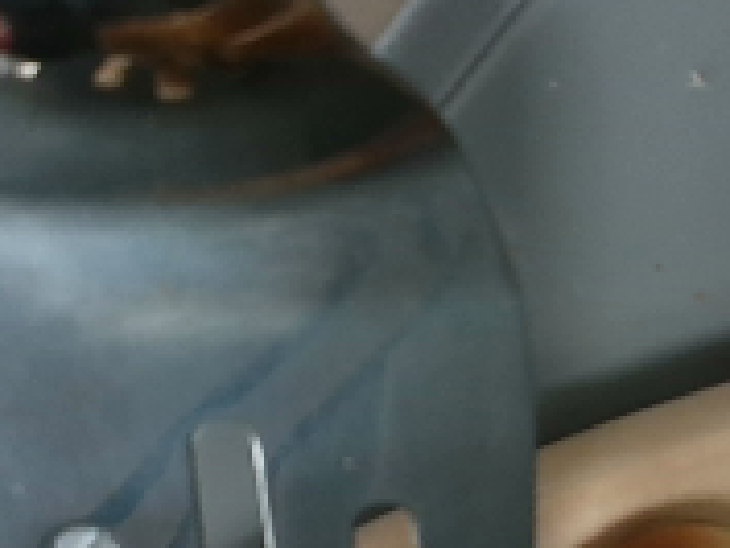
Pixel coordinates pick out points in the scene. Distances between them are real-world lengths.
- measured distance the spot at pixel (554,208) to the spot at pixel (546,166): 0.2 inches.
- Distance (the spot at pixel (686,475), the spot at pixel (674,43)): 1.8 inches.
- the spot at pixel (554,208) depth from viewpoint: 5.3 inches.
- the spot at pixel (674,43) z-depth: 5.1 inches.
